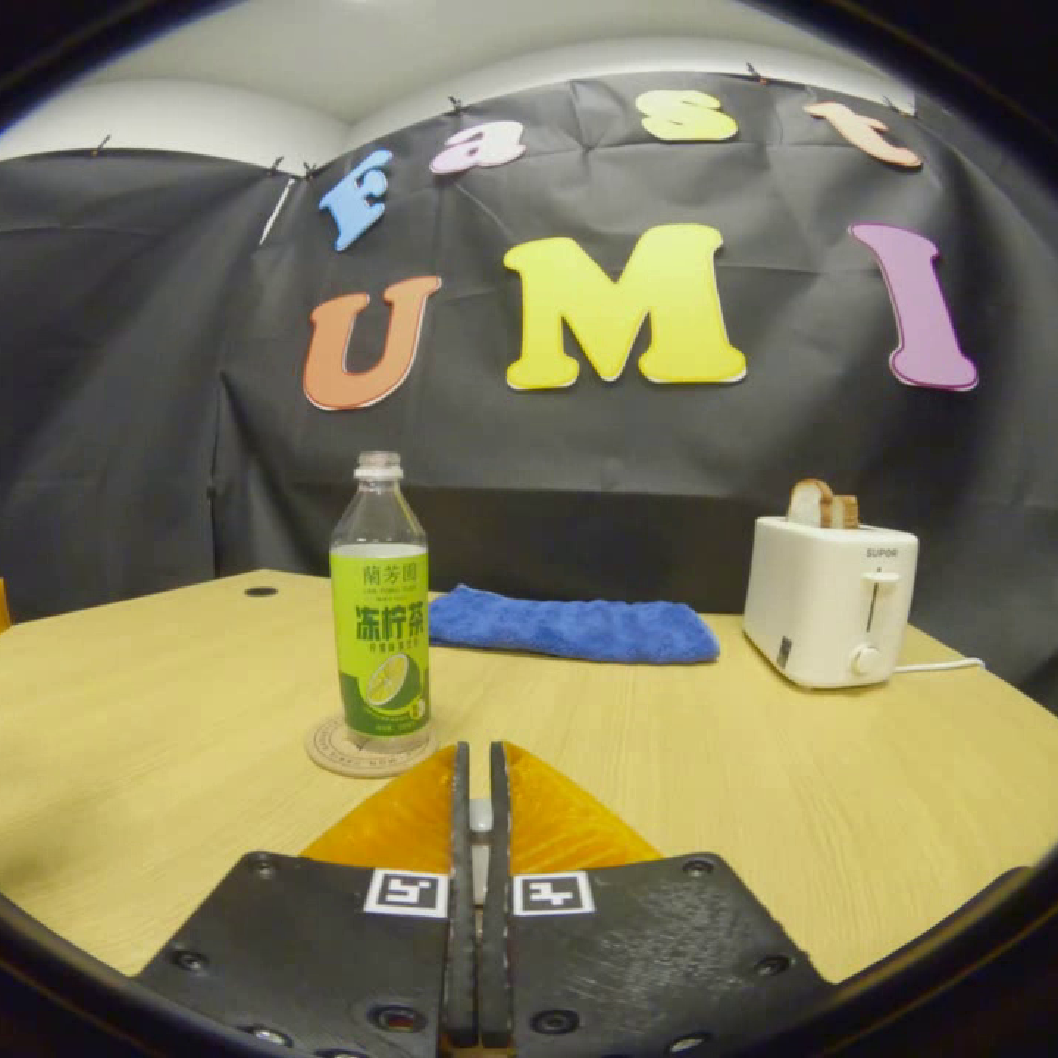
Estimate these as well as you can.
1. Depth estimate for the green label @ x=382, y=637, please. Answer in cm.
~24.5 centimetres
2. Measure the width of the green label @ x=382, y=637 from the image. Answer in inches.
~2.0 inches
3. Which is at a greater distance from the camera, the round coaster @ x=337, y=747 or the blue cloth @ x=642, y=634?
the blue cloth
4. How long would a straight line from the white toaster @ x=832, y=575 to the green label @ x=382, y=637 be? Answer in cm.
~35.5 centimetres
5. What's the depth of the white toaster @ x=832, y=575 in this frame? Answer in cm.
~31.6 centimetres
